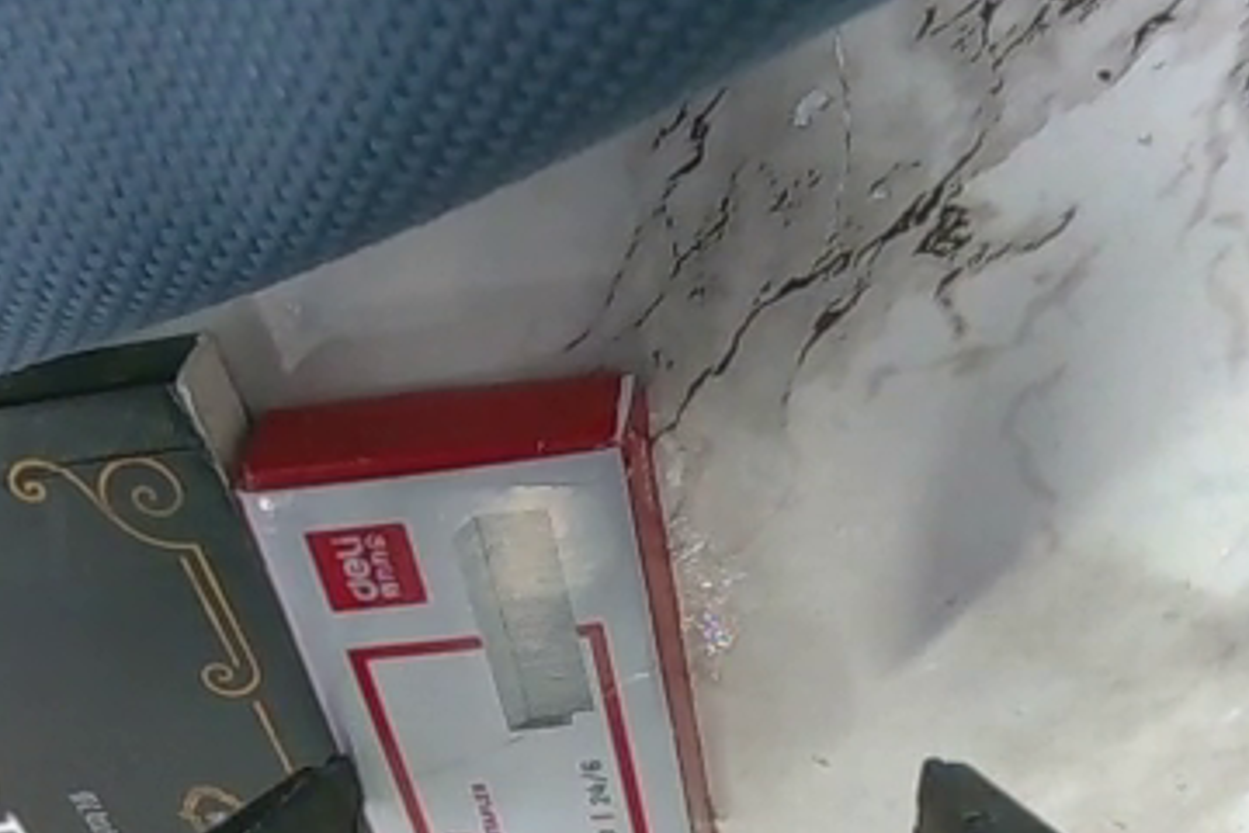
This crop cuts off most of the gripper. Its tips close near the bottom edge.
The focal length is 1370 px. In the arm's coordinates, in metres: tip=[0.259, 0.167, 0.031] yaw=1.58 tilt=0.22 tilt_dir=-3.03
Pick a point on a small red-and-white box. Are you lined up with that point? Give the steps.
Small red-and-white box: at (487, 699)
Spot straight below the gripper: (636, 770)
Offset right in the picture ≈ -0.016 m
Offset up in the picture ≈ 0.010 m
Picture right, in the arm's axes = (cos(yaw), sin(yaw)) = (cos(1.58), sin(1.58)) = (-0.009, 1.000)
Picture up, in the arm's axes = (-sin(yaw), cos(yaw)) = (-1.000, -0.009)
Move = offset right × picture right + offset up × picture up = -0.016 × (-0.009, 1.000) + 0.010 × (-1.000, -0.009) = (-0.010, -0.016) m
Goal = tip + move = (0.259, 0.167) + (-0.010, -0.016) = (0.249, 0.151) m
Distance to move = √((-0.010)² + (-0.016)²) = 0.019 m
Lined up (within 0.02 m)? 0.019 < 0.02, so yes
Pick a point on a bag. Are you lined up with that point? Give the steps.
Bag: at (261, 43)
Spot straight below the gripper: (636, 770)
Offset right in the picture ≈ -0.008 m
Offset up in the picture ≈ 0.092 m
Picture right, in the arm's axes = (cos(yaw), sin(yaw)) = (cos(1.58), sin(1.58)) = (-0.009, 1.000)
Picture up, in the arm's axes = (-sin(yaw), cos(yaw)) = (-1.000, -0.009)
Move = offset right × picture right + offset up × picture up = -0.008 × (-0.009, 1.000) + 0.092 × (-1.000, -0.009) = (-0.092, -0.009) m
Goal = tip + move = (0.259, 0.167) + (-0.092, -0.009) = (0.167, 0.158) m
Distance to move = √((-0.092)² + (-0.009)²) = 0.092 m
Lined up (within 0.02 m)? 0.092 ≥ 0.02, so no
